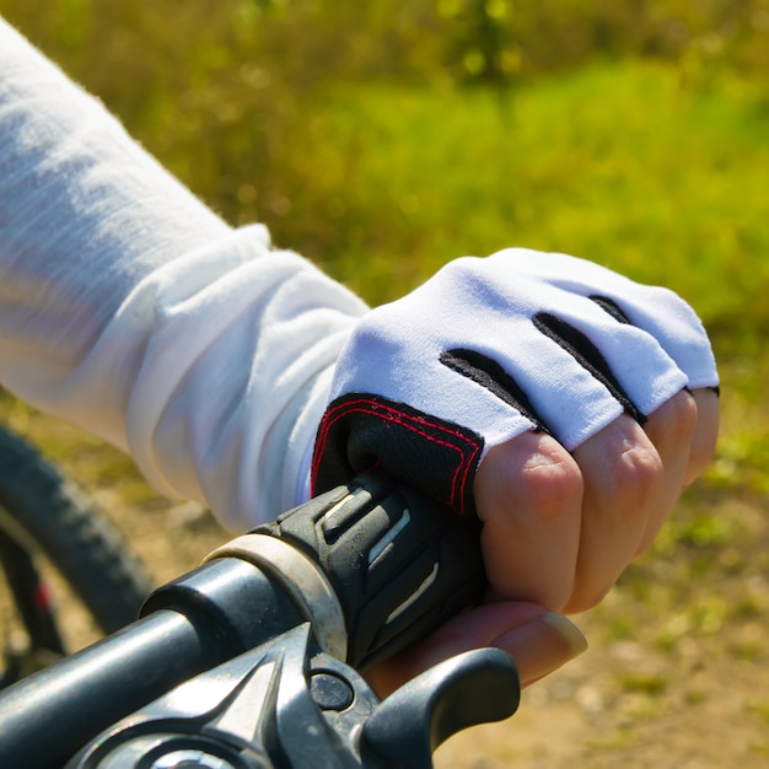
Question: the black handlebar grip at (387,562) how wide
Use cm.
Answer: 4.0 cm, roughly.

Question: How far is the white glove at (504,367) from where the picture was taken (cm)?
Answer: That's 38.5 cm.

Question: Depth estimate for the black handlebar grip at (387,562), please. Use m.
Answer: Close to 0.361 m.

